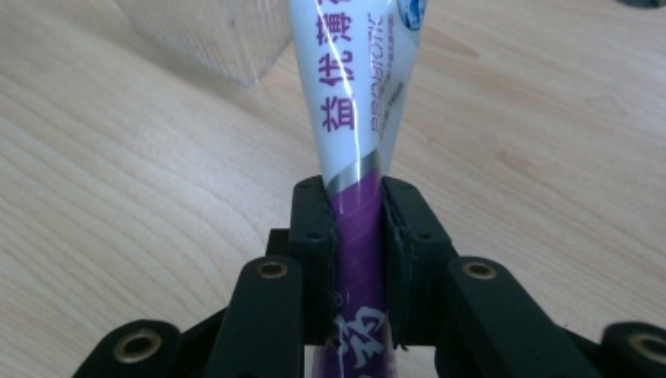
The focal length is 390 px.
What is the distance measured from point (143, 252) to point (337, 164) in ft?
0.464

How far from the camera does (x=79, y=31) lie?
236mm

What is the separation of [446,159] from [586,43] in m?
0.117

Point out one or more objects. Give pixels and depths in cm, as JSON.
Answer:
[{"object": "toothpaste tube", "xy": [357, 77], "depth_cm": 8.7}]

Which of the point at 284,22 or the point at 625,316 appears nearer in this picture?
the point at 625,316

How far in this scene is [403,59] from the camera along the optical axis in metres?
0.093

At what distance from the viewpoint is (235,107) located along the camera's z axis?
21.5 cm

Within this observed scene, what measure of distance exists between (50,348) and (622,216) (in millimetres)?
279

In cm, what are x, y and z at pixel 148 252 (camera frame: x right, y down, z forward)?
(-9.1, 3.1, 18.8)

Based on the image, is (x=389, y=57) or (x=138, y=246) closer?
(x=389, y=57)

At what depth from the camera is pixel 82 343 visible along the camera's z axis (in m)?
0.173

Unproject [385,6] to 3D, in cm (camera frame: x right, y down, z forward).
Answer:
(1.2, -4.2, 8.8)

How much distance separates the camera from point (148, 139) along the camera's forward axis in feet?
0.685

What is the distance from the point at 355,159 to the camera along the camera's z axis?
8.9cm

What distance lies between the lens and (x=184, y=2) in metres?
0.174

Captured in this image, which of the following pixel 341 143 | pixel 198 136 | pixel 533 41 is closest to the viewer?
pixel 341 143

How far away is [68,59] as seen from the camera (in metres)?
0.228

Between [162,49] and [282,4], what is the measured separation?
84 mm
